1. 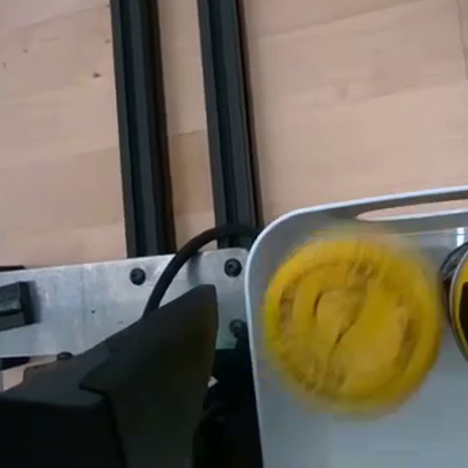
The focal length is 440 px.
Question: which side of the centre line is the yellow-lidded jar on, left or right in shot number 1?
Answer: right

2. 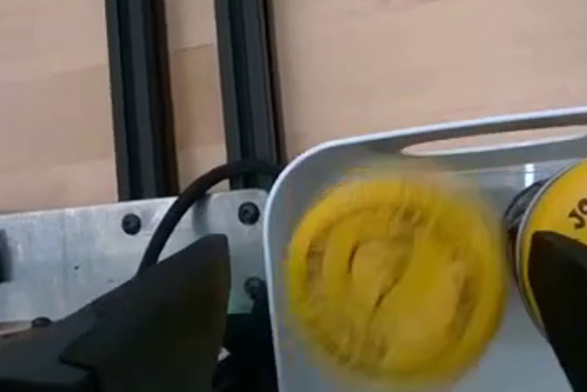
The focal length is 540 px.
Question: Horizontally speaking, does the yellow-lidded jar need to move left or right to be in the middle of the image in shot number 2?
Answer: left

